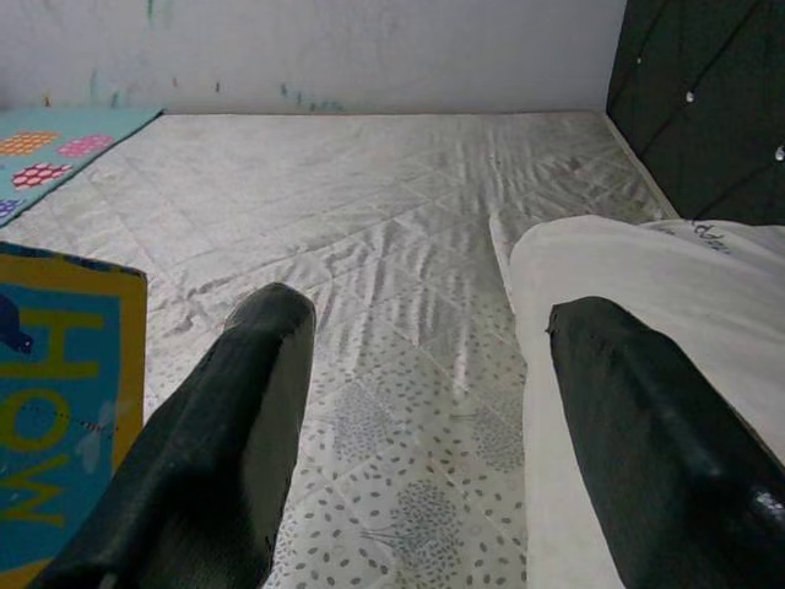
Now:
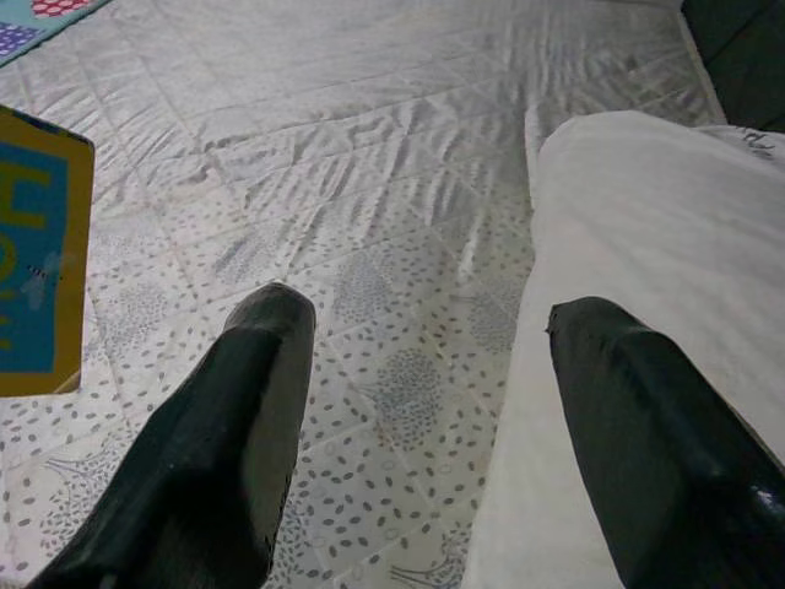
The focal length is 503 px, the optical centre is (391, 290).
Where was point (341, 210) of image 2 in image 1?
[329, 342]
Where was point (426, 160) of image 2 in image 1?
[403, 279]
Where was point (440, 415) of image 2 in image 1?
[463, 552]
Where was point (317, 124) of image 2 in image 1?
[294, 258]
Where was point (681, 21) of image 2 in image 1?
[608, 122]
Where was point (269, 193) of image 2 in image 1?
hidden
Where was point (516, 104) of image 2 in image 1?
[479, 214]
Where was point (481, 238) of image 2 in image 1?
[470, 351]
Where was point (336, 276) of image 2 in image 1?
[333, 413]
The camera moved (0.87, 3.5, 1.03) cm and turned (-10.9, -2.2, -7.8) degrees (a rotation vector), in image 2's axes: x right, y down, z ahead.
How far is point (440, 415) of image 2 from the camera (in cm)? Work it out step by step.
Match in image 1: (463, 552)
Lens distortion: small
Corrected for the turn = (463, 552) rotated by (10.9, 2.2, 7.8) degrees = (449, 449)
Disparity in y = 449 - 415 = 34 px
Pixels from centre = 449 - 290 = 159 px
Depth = (focal length × move down - pixels from centre × move ahead) / disparity = (503 × 3.5 - 159 × 1.03) / 34 = (1760.5 - 163.77) / 34 = 1596.73 / 34 = 47.0 cm
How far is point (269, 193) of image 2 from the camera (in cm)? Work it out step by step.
Match in image 1: hidden, so can't triangulate
Estimated depth ≈ 65.6 cm
